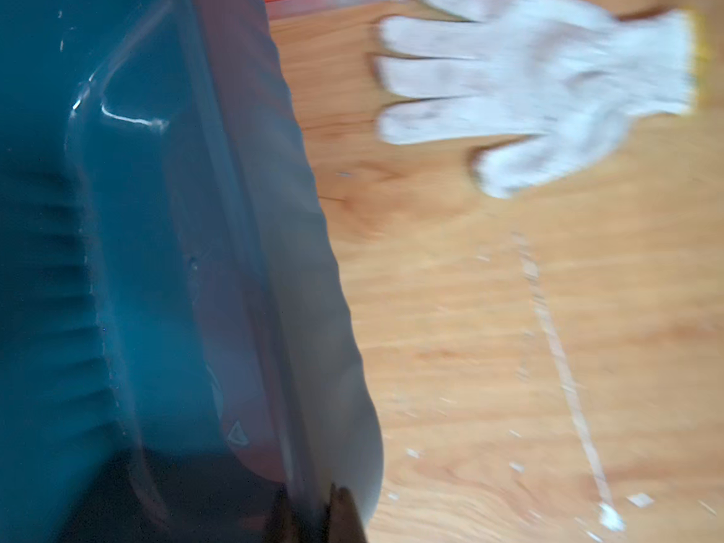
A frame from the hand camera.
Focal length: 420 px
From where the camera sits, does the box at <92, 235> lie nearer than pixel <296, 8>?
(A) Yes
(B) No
(A) Yes
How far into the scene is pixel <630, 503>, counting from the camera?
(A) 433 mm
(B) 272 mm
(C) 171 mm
(B) 272 mm
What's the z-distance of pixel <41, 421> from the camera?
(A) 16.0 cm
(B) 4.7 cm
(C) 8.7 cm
(A) 16.0 cm
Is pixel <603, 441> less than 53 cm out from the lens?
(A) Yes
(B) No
(A) Yes
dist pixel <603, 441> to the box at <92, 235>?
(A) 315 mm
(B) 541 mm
(A) 315 mm
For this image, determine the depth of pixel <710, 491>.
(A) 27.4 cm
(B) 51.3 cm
(A) 27.4 cm
